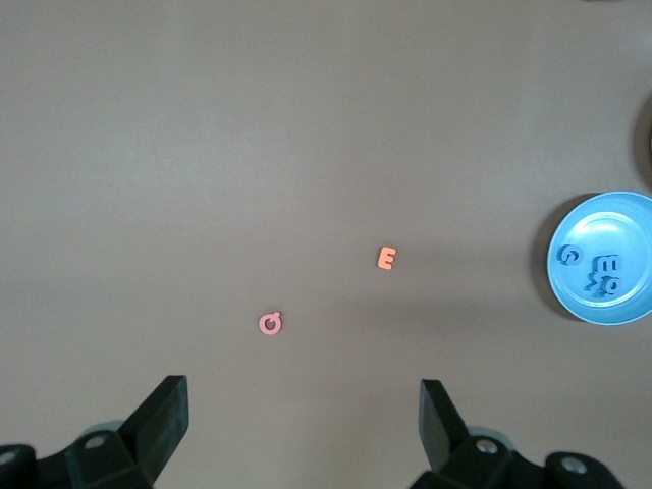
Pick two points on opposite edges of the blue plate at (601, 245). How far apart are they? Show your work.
True size ≈ 19.2 cm
Opposite edges: (599, 195), (599, 323)
Apparent size = 323 - 195 = 128 px
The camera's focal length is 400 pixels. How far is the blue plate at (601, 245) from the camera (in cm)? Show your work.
Depth = focal length * true size / apparent size = 400 * 19.2 / 128 = 60.0 cm
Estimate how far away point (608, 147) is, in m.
0.582
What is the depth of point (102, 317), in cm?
60.6
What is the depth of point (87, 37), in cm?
56.1
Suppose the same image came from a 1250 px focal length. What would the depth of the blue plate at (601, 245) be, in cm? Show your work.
Depth = focal length * true size / apparent size = 1250 * 19.2 / 128 = 187.5 cm
